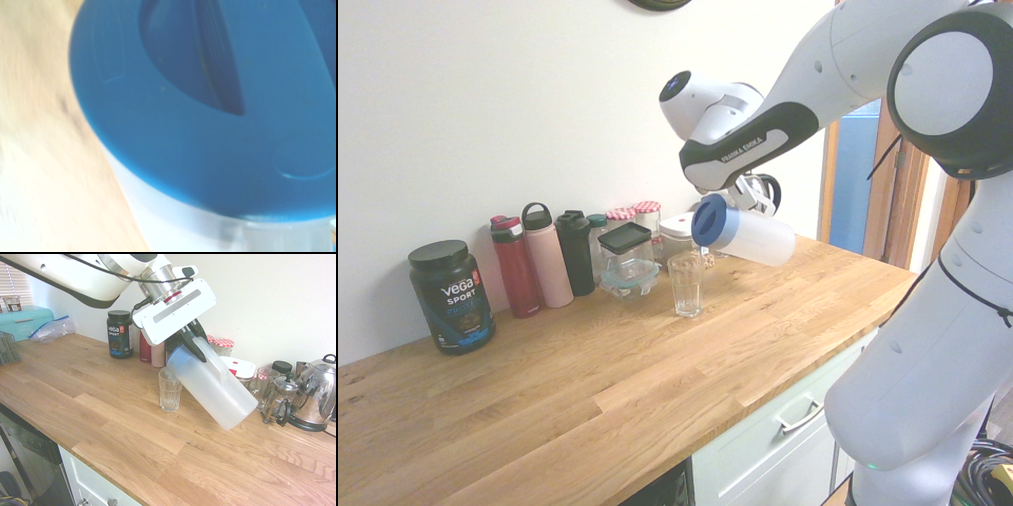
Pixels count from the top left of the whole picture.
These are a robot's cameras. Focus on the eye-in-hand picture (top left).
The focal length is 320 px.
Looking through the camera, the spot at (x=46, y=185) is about 0.40 meters away.
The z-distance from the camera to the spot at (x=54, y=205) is 0.41 meters.
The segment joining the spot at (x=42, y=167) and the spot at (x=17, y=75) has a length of 0.12 meters.
